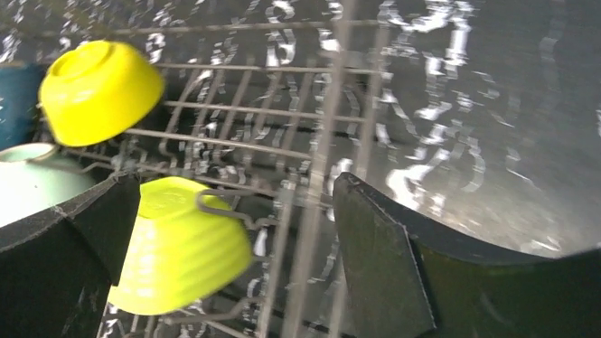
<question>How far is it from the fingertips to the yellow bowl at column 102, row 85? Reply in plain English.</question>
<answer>Around 218 mm, I'd say.</answer>
